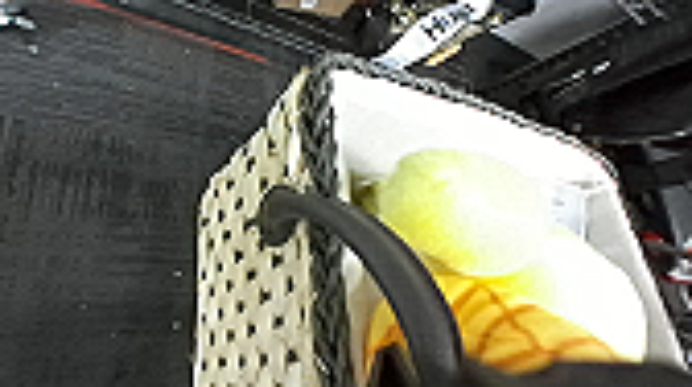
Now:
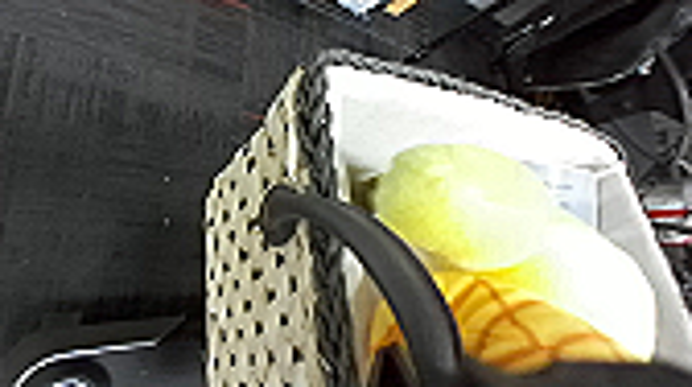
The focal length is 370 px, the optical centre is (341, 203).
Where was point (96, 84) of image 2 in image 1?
[95, 167]
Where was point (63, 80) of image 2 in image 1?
[56, 166]
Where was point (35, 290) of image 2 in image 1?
out of view
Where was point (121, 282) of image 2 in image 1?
out of view
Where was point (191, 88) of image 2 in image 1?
[204, 160]
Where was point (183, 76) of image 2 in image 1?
[195, 146]
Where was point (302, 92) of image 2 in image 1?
moved
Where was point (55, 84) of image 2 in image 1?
[47, 172]
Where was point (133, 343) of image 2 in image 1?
out of view
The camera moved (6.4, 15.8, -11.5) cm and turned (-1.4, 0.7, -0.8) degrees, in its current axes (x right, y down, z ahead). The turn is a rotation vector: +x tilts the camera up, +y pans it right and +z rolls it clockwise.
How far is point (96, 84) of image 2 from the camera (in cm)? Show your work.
Same point in image 1: (95, 167)
Lens distortion: small
Without the rotation = (95, 167) rotated by (1.4, -0.7, 0.8) degrees = (88, 154)
Shift in y = 154 - 84 = 70 px
Pixels from centre = 154 - 203 = -49 px
Depth = (focal length × move down - pixels from centre × move ahead) / shift = (370 × 15.8 - (-49) × (-11.5)) / 70 = (5846 - 563.5) / 70 = 5282.5 / 70 = 75.5 cm
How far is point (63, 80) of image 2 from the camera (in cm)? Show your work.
Same point in image 1: (56, 166)
Lens distortion: small
Without the rotation = (56, 166) rotated by (1.4, -0.7, 0.8) degrees = (49, 152)
Shift in y = 152 - 80 = 72 px
Pixels from centre = 152 - 203 = -51 px
Depth = (focal length × move down - pixels from centre × move ahead) / shift = (370 × 15.8 - (-51) × (-11.5)) / 72 = (5846 - 586.5) / 72 = 5259.5 / 72 = 73.0 cm
